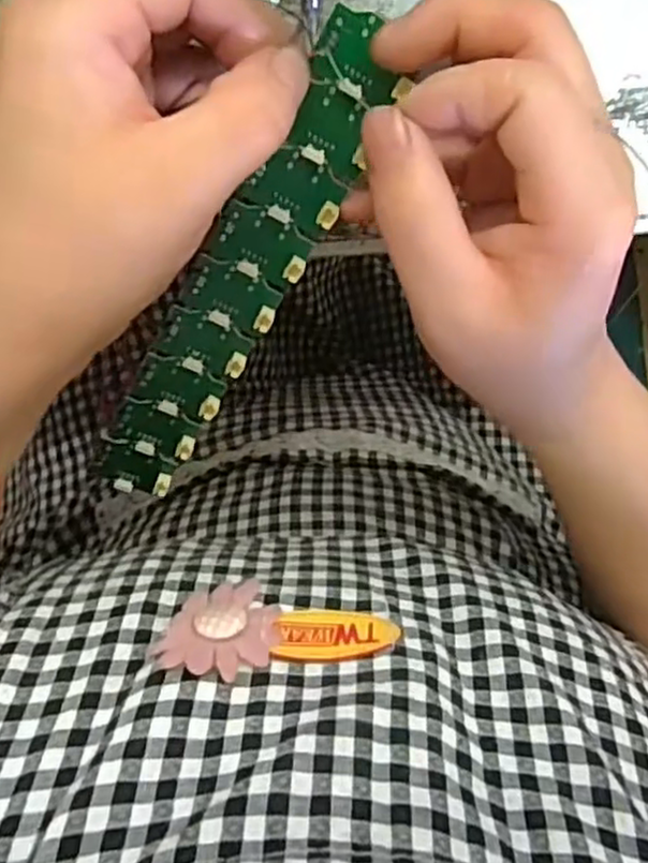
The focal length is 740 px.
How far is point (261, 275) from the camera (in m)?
0.246
